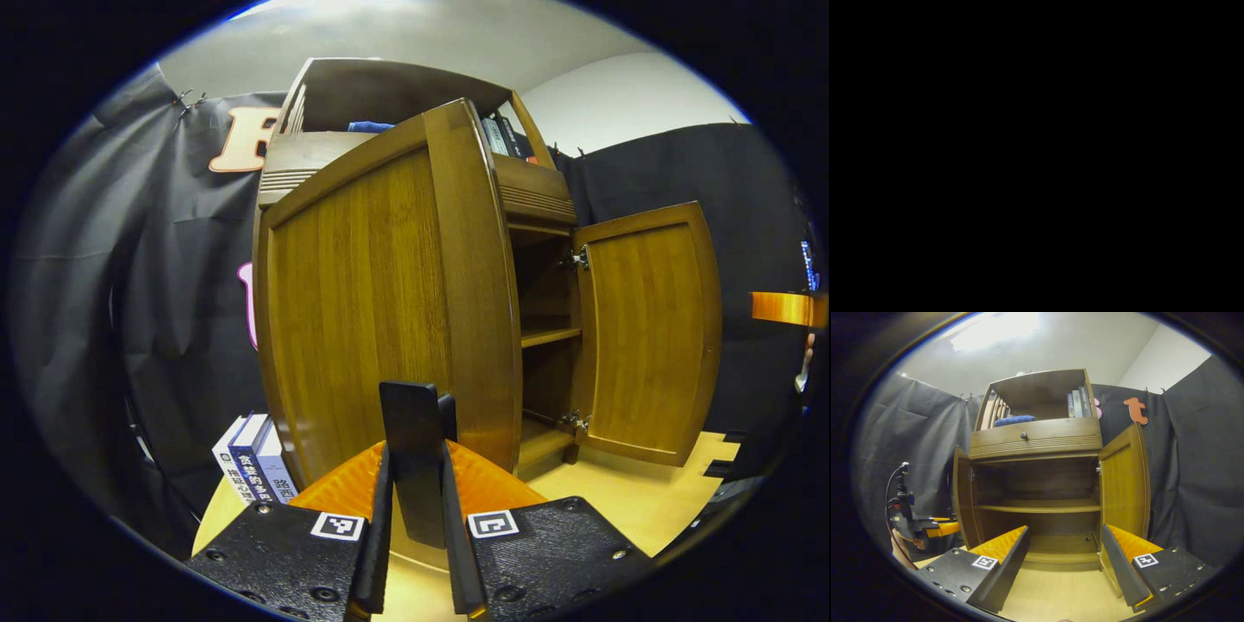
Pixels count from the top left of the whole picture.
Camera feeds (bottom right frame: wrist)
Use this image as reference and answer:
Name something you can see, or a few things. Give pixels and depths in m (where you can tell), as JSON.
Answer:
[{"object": "wooden shoe cabinet", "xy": [1037, 441], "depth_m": 0.509}, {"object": "light wooden floor", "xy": [1055, 596]}, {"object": "blue cloth", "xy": [1015, 420], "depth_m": 0.575}]

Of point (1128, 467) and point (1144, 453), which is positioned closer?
point (1144, 453)

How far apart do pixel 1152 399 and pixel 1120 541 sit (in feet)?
4.53

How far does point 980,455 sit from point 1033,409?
2.090 ft

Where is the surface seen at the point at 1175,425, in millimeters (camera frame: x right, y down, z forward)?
(1064, -407, 624)

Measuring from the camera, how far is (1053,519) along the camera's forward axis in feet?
2.93

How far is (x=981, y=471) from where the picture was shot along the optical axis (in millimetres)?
657

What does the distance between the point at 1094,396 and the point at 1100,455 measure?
0.80m

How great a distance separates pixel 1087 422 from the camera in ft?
1.57

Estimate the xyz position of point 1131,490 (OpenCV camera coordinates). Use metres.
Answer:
(0.174, 0.050, 0.212)

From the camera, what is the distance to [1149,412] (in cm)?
76.6

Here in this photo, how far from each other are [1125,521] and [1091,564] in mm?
483

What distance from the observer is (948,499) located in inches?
37.69

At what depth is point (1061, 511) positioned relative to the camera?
1.607 feet

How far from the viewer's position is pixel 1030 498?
3.013ft

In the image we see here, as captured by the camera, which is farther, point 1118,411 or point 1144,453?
point 1118,411

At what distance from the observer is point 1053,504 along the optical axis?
2.061ft

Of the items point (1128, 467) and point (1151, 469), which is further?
point (1151, 469)
